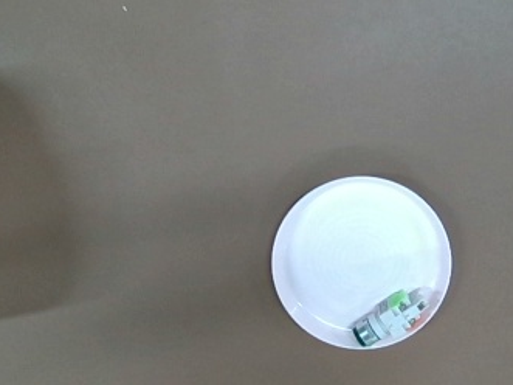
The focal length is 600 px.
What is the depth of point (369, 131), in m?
0.607
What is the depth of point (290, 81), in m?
0.600
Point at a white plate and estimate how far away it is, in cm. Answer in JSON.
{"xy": [360, 241], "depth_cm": 62.6}
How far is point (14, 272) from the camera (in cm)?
65.1
